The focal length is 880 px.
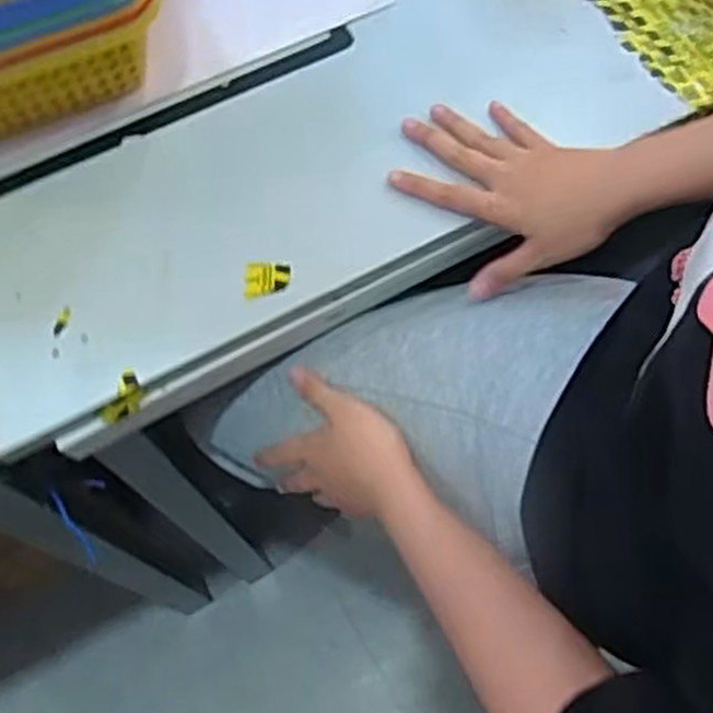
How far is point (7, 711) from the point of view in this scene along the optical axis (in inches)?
47.51

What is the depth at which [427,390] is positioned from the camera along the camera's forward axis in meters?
0.562

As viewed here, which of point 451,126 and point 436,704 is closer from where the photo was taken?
point 451,126

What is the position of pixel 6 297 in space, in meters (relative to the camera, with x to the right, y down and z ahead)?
(-0.225, -0.037, 0.591)

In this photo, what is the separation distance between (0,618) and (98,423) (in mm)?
782

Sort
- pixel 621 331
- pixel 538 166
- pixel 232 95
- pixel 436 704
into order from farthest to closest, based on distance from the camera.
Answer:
1. pixel 436 704
2. pixel 232 95
3. pixel 538 166
4. pixel 621 331

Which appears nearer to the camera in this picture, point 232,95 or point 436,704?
point 232,95

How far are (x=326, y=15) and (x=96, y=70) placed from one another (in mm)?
177

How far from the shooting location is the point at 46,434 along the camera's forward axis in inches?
21.79

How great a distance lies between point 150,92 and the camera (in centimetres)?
64.6

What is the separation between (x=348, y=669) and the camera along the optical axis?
120.9 centimetres

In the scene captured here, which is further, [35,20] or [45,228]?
[45,228]

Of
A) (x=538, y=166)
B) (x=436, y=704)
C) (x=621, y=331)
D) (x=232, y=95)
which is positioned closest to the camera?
(x=621, y=331)

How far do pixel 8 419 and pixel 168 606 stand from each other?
72.1cm

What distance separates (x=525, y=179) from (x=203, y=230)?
21.6 cm

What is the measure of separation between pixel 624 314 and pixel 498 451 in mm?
112

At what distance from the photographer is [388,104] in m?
0.638

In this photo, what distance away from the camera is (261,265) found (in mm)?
588

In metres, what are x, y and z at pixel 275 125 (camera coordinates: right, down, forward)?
(-0.056, -0.163, 0.637)

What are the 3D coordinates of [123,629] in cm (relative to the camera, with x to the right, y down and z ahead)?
(-31.7, 37.5, 121.9)

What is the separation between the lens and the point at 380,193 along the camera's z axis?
0.610 m

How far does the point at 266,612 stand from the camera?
1231 mm

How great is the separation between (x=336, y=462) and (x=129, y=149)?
263 mm
